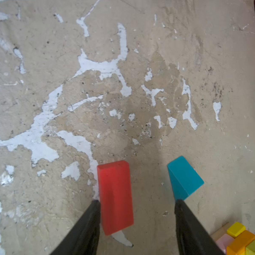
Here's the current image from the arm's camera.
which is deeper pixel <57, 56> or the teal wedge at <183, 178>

The teal wedge at <183, 178>

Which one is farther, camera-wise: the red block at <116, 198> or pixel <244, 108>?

Pixel <244, 108>

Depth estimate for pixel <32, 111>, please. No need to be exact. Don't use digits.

Twelve centimetres

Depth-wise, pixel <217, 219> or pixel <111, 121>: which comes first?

Pixel <111, 121>

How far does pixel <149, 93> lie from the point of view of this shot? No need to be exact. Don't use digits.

Seventeen centimetres

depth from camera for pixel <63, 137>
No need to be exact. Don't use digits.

Thirteen centimetres

